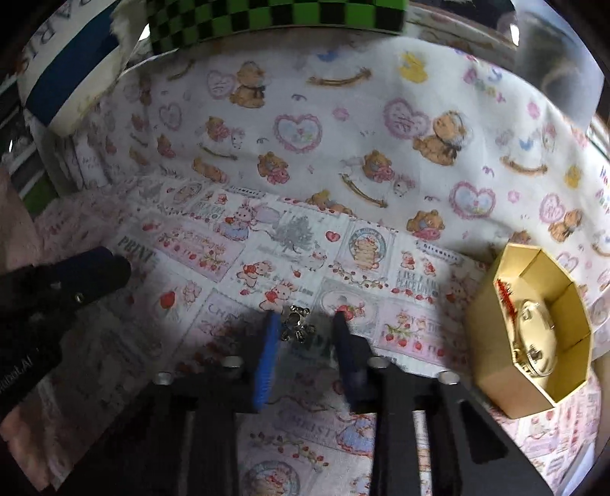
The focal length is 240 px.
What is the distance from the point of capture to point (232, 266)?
14.9 cm

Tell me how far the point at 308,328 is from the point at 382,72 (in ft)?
0.49

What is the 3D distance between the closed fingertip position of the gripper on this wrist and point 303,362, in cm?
2.4

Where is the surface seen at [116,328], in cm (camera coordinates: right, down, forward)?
(-12.5, 4.7, 11.2)

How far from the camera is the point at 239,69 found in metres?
0.12

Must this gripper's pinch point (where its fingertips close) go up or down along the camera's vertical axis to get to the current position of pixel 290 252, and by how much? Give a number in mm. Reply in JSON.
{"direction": "up", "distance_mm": 40}

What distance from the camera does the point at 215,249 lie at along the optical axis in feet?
0.51

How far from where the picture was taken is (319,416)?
0.10m

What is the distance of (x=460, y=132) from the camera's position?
0.10 meters

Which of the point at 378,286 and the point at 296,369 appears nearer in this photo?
the point at 296,369

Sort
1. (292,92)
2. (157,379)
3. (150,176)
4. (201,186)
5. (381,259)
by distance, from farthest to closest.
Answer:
(150,176)
(201,186)
(381,259)
(292,92)
(157,379)

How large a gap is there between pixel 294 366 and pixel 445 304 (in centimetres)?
10.5

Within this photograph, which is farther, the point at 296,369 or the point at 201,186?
the point at 201,186

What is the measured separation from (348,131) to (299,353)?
0.14 meters

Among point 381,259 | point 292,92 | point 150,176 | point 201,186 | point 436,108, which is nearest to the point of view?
point 436,108

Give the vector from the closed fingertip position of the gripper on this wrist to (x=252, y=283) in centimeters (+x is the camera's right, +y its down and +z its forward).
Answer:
(-3.4, -2.0, 1.3)

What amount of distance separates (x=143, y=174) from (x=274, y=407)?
0.964ft

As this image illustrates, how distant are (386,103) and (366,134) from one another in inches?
0.99

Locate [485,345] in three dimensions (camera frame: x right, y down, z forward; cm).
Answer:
(10.4, 5.1, 9.8)

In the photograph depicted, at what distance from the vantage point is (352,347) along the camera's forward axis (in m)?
0.09

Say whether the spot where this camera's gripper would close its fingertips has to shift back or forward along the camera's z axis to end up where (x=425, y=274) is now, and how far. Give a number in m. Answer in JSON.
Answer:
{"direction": "forward", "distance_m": 0.019}

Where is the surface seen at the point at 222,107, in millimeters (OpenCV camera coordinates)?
(-63, -114, 145)

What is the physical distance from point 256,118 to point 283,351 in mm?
155

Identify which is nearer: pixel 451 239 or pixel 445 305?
pixel 445 305

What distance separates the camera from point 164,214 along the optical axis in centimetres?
17.9

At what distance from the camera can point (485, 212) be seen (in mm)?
127

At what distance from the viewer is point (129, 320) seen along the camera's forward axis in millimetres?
117
